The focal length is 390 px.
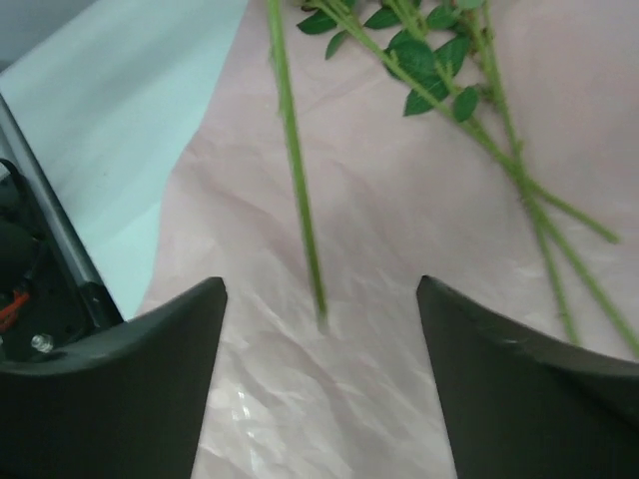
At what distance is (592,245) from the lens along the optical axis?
248 mm

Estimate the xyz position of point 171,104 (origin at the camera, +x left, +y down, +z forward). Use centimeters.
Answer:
(14.9, -13.5, 37.7)

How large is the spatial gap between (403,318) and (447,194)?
0.096m

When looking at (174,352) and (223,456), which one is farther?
(223,456)

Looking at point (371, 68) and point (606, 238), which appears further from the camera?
point (371, 68)

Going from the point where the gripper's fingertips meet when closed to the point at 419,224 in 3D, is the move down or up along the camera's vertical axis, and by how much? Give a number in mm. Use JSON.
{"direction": "up", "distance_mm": 30}

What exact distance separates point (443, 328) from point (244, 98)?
30.3 centimetres

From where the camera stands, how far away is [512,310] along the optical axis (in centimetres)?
24.6

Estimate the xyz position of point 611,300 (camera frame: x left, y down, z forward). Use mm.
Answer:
(-175, 35, 235)

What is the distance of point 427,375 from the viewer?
0.243 metres

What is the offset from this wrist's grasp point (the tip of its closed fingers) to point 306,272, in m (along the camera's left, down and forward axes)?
(0.012, 0.005, 0.132)

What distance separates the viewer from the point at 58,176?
0.377m

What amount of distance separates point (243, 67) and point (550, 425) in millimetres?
382

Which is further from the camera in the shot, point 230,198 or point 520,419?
point 230,198

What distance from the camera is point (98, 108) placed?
0.399m

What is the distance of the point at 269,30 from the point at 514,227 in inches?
11.52

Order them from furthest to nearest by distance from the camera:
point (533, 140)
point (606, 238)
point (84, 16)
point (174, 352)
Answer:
point (84, 16) > point (533, 140) > point (606, 238) > point (174, 352)

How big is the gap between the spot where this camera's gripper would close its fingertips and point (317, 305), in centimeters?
12.6

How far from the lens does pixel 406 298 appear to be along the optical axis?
10.31 inches

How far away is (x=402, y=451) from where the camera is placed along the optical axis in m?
0.232

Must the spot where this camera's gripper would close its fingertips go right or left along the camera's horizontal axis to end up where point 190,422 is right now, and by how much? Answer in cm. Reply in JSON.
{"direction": "left", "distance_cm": 3.9}

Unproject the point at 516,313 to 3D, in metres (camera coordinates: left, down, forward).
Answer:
(-0.121, 0.045, 0.244)

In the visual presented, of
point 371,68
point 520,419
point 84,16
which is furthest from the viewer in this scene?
point 84,16

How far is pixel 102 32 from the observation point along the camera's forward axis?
1.451 feet

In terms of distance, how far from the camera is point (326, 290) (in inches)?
10.79

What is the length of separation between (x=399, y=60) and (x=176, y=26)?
254 millimetres

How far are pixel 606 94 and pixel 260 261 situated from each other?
279 mm
